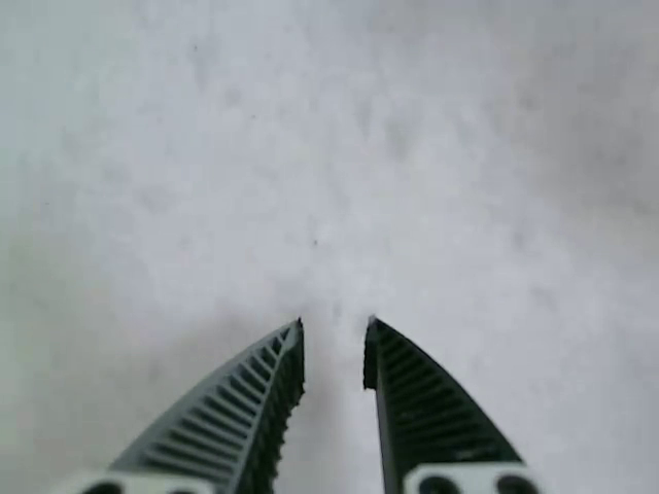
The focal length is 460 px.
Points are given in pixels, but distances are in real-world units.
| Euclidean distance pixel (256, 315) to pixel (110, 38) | 12.7 centimeters. |
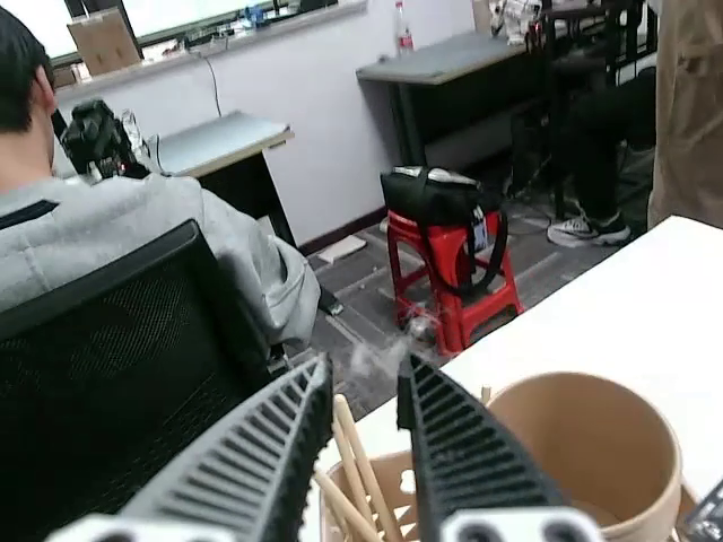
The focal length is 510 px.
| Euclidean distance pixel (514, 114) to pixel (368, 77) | 76.8 centimeters. |
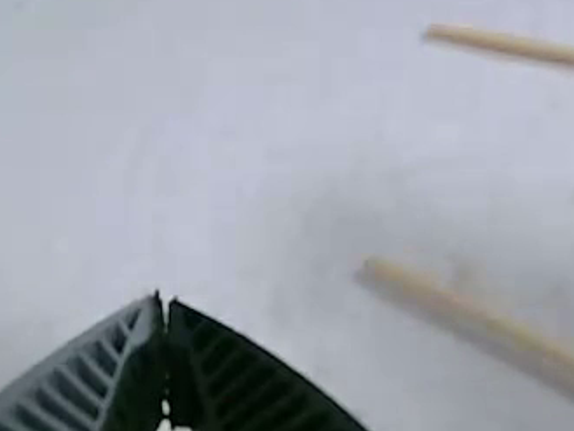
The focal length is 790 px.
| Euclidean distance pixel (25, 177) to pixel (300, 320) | 12.1 centimeters. |
